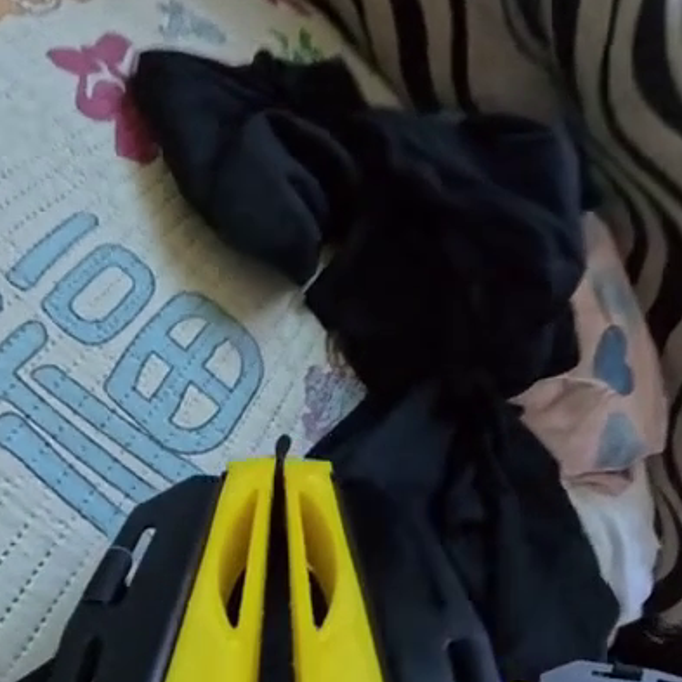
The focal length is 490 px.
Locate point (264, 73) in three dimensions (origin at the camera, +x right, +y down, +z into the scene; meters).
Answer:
(-0.044, -0.175, 0.298)

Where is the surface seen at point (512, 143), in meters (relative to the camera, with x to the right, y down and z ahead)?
(0.114, -0.134, 0.311)

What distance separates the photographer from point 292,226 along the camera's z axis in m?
0.235

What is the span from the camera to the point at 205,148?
0.247 metres

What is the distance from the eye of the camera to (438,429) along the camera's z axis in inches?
10.91

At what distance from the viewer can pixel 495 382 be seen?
0.304 meters

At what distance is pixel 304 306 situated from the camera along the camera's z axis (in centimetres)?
29.2

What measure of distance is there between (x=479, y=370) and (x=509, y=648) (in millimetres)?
171

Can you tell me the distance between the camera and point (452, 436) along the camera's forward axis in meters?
0.281

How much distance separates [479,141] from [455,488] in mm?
225

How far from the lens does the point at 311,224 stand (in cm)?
23.8

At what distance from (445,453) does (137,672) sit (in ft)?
0.771

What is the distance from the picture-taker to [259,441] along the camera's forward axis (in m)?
0.235

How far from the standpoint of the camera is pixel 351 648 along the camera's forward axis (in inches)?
2.61

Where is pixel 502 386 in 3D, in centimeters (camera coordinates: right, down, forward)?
(10.4, 2.6, 30.7)
